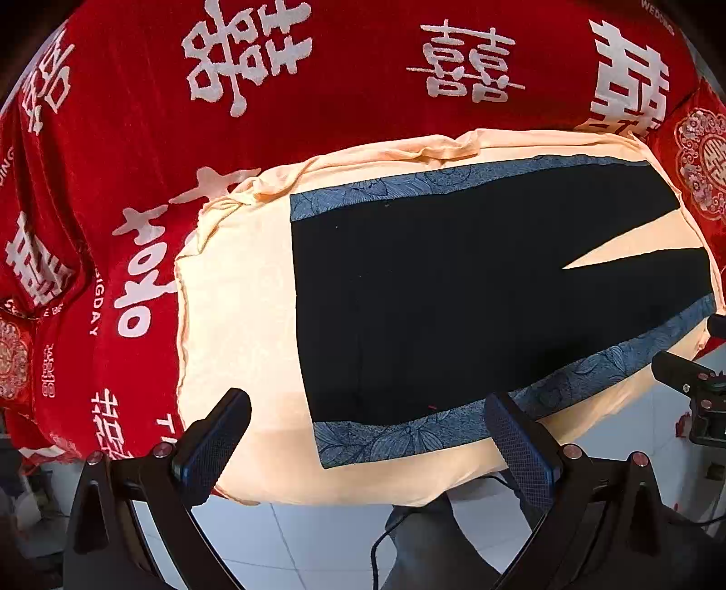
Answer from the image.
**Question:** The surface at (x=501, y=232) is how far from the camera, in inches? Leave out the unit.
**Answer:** 12.8

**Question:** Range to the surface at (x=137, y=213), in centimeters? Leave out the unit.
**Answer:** 38.9

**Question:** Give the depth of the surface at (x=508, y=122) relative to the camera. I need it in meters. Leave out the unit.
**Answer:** 0.354

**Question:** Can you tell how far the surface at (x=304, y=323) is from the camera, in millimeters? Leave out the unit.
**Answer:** 324

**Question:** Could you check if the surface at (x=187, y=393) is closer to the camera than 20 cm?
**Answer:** no

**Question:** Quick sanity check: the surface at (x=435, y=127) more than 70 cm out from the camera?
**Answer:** no

